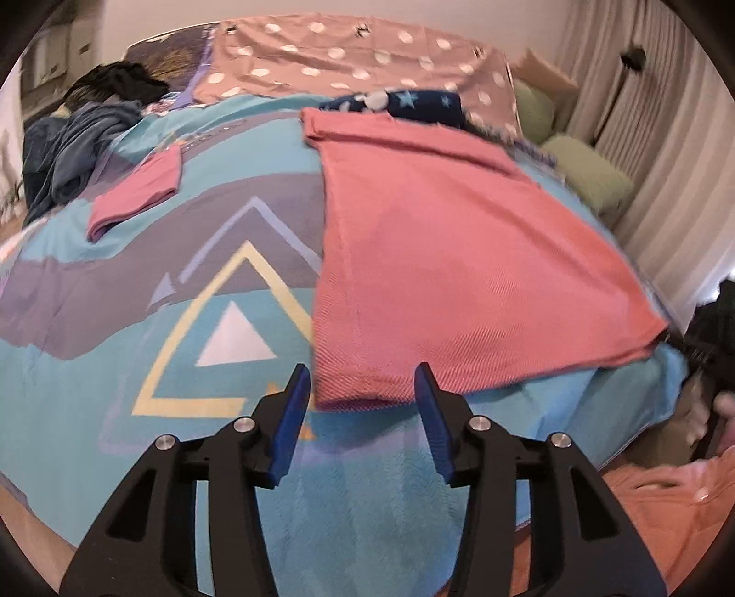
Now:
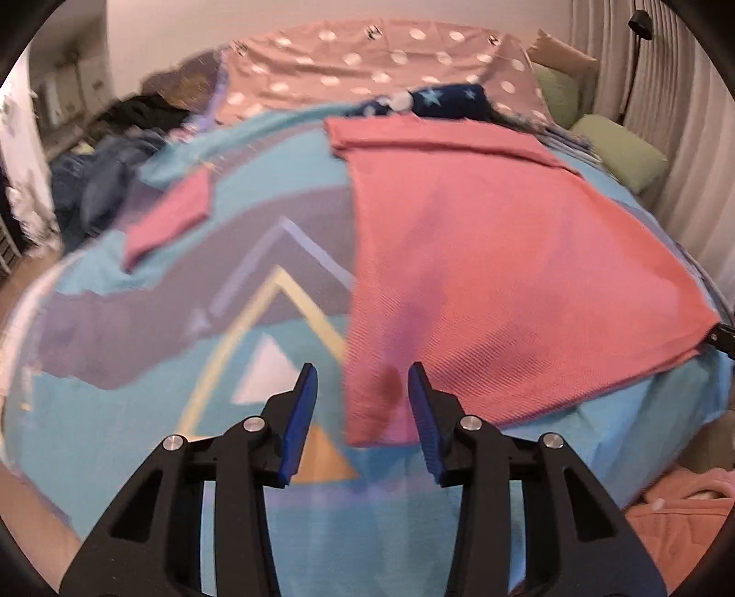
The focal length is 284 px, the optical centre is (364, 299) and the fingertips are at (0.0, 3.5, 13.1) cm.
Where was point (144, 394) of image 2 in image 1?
[105, 355]
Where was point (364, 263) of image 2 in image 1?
[331, 245]
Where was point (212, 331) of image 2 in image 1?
[177, 298]
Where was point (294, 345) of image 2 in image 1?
[259, 313]
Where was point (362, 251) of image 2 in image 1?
[329, 234]
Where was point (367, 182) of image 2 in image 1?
[338, 172]
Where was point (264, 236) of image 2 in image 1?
[235, 214]
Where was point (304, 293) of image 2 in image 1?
[270, 267]
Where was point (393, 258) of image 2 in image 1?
[361, 243]
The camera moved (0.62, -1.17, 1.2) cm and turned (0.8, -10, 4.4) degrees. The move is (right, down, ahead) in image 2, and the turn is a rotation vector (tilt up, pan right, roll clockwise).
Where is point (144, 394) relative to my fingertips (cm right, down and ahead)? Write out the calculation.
In image 1: (105, 355)
Lens distortion: too large to triangulate
Depth ≈ 16.1 cm
Right of the camera ≈ -17.1 cm
Down from the camera ≈ 7.4 cm
Offset = (right, down, depth) − fingertips = (-17.1, 7.4, 16.1) − (0.0, 3.5, 13.1) = (-17.1, 3.9, 3.0) cm
Between the fingers? no
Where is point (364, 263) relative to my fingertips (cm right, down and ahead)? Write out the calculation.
In image 1: (331, 245)
Lens distortion: too large to triangulate
Depth ≈ 17.8 cm
Right of the camera = (x − centre x) × depth / focal length = (364 − 364) × 17.8 / 284 = 0.0 cm
Down from the camera = (y − centre y) × depth / focal length = (263 − 299) × 17.8 / 284 = -2.3 cm
Offset = (right, down, depth) − fingertips = (0.0, -2.3, 17.8) − (0.0, 3.5, 13.1) = (0.0, -5.8, 4.7) cm
Between the fingers? no
